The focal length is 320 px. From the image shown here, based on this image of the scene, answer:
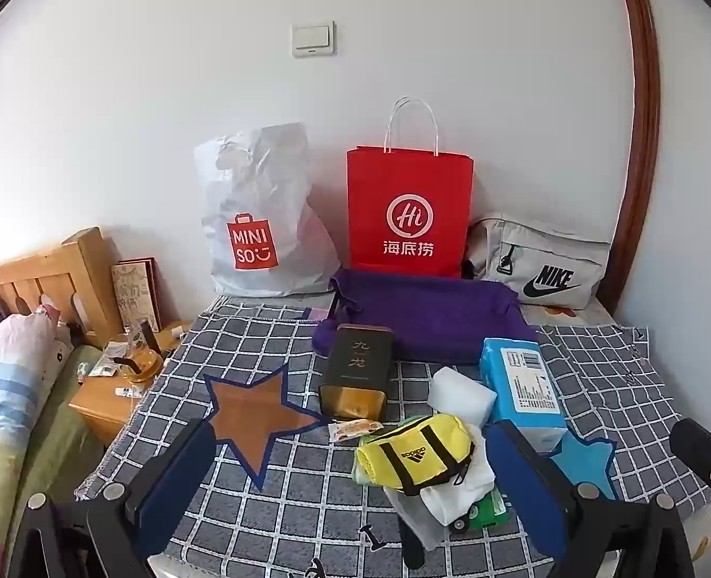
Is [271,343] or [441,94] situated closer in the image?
[271,343]

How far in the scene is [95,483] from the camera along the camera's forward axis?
23.6 cm

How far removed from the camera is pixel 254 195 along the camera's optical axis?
1.630ft

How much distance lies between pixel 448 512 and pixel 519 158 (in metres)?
0.697

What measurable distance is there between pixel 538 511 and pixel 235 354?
489 mm

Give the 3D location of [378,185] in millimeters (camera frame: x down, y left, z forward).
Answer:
(-189, -41, 565)

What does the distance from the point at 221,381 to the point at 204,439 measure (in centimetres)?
37.2

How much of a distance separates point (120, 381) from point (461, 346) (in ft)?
2.526

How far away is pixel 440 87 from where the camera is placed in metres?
0.566

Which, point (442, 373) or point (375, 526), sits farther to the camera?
point (442, 373)

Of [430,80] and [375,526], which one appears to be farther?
[430,80]

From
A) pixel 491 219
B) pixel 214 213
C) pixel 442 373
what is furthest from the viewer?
pixel 491 219

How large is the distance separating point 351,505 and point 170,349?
2.242ft

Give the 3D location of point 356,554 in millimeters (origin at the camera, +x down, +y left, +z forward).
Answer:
(247, -2, 228)

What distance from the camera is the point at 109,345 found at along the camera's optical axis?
2.390 feet

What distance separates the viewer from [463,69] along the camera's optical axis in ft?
1.774

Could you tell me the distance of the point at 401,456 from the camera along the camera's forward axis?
11.13 inches

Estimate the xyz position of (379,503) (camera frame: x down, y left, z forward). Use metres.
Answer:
(0.219, -0.025, 0.279)

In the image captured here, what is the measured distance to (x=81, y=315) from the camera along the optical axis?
31.70 inches

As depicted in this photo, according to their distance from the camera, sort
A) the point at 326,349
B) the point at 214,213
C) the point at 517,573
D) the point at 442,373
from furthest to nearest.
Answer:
the point at 214,213 → the point at 326,349 → the point at 442,373 → the point at 517,573

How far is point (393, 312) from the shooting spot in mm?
578

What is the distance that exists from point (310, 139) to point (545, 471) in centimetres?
69.3

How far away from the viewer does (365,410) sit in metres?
0.368
